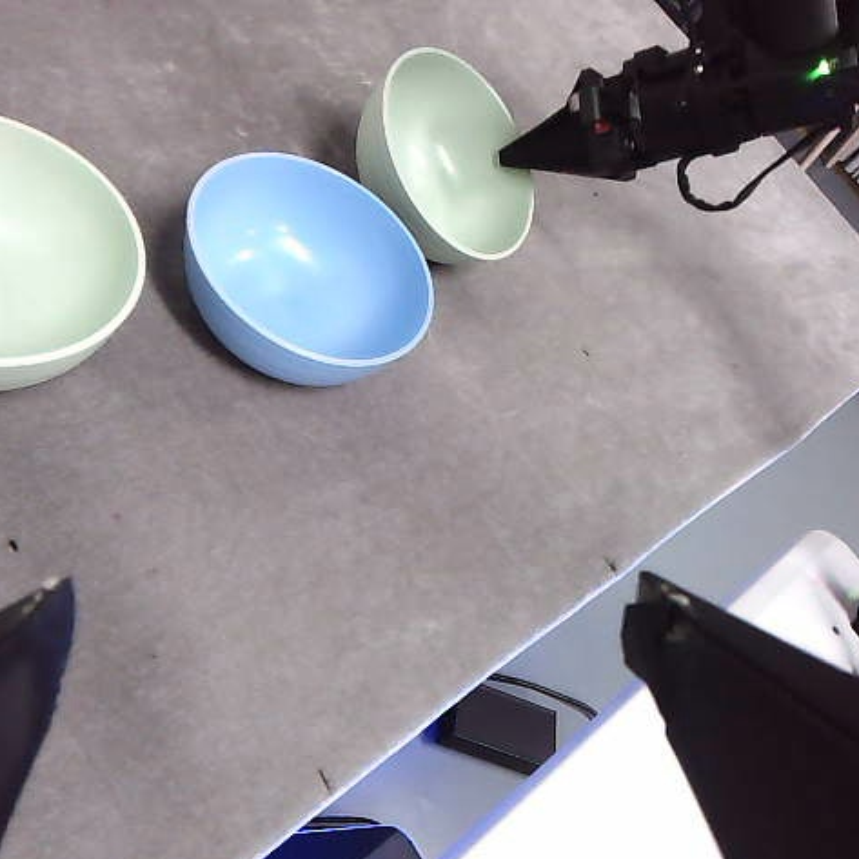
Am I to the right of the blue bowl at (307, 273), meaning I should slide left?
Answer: Yes
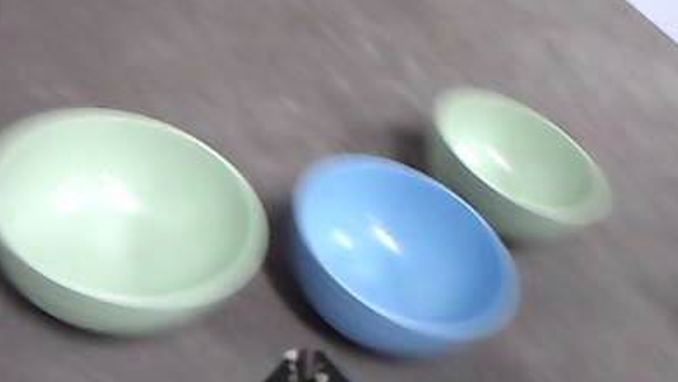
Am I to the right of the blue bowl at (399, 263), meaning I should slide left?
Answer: No
